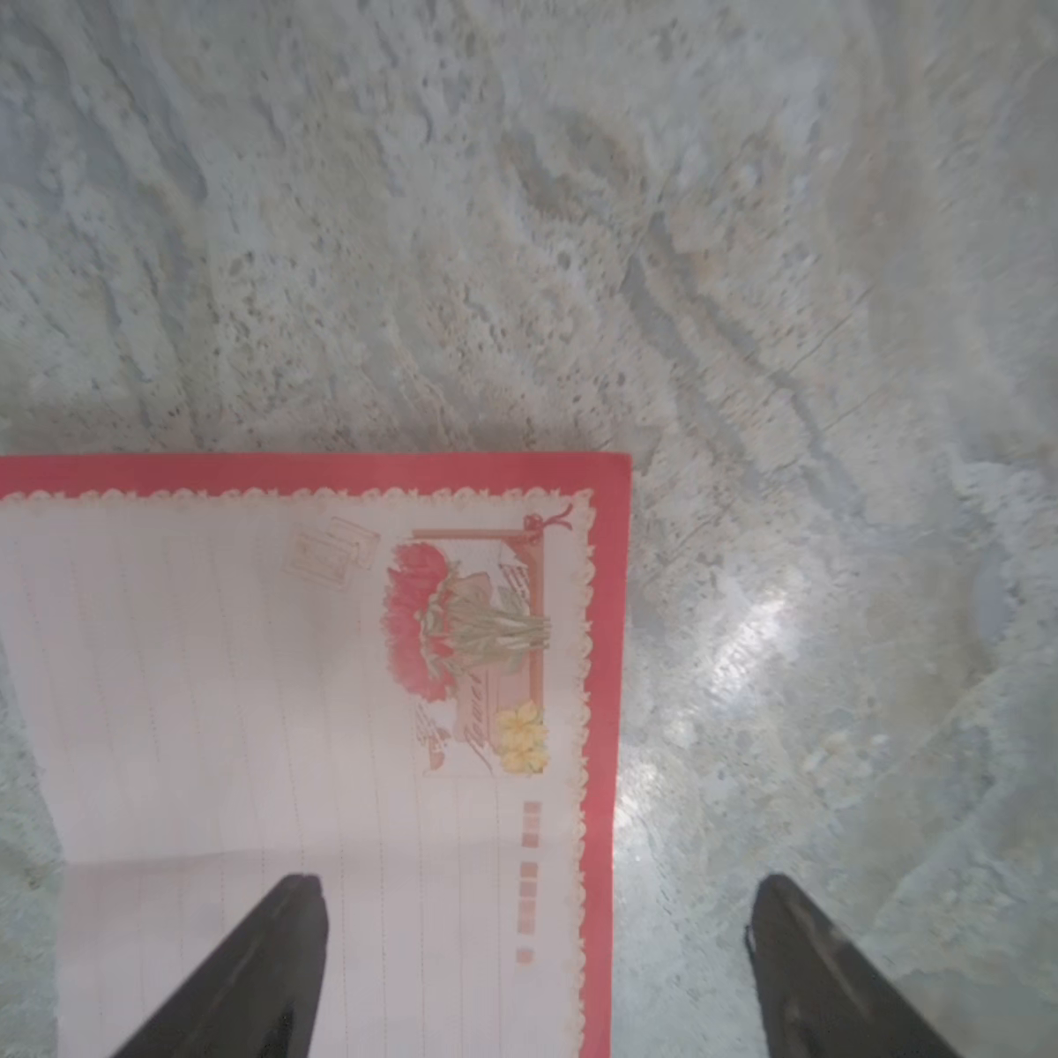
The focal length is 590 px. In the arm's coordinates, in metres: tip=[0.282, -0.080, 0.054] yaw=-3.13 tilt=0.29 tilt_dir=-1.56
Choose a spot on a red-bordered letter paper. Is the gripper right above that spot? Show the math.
Red-bordered letter paper: pixel (298, 695)
Spot straight below the gripper: (535, 773)
Offset right in the picture: about -0.052 m
Offset up in the picture: about 0.018 m
Picture right, in the arm's axes = (cos(yaw), sin(yaw)) = (cos(-3.13), sin(-3.13)) = (-1.000, -0.012)
Picture up, in the arm's axes = (-sin(yaw), cos(yaw)) = (0.012, -1.000)
Move = offset right * picture right + offset up * picture up = -0.052 * (-1.000, -0.012) + 0.018 * (0.012, -1.000) = (0.052, -0.017) m
New position = tip + move = (0.282, -0.080) + (0.052, -0.017) = (0.334, -0.097) m
Distance to move = sqrt(0.052^2 + (-0.017)^2) = 0.055 m
Lined up (within 0.02 m)? 0.055 >= 0.02, so no
